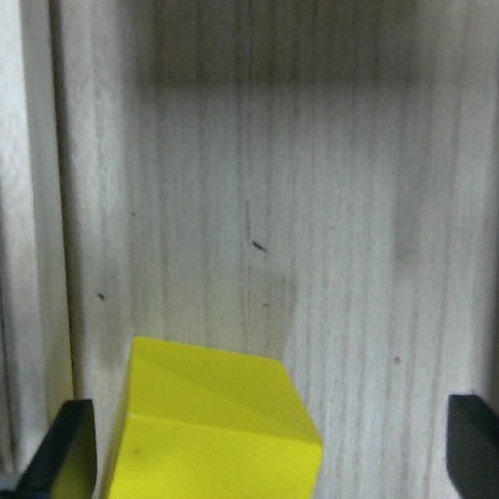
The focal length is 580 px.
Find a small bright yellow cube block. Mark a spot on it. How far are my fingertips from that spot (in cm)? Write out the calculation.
Where the fingertips would meet: pixel (266, 409), depth ≈ 16.0 cm
Small bright yellow cube block: pixel (216, 427), depth ≈ 13.8 cm
Ahead = object depth - fingertip depth = 13.8 - 16.0 = -2.2 cm
Right of the fingertips ≈ -1.4 cm
Down from the fingertips ≈ -0.4 cm
Distance = sqrt(ahead^2 + right^2 + down^2) = sqrt((-2.2)^2 + (-1.4)^2 + (-0.4)^2) = 2.6 cm
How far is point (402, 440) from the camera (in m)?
0.201
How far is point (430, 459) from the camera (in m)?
0.203
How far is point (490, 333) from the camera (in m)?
0.199
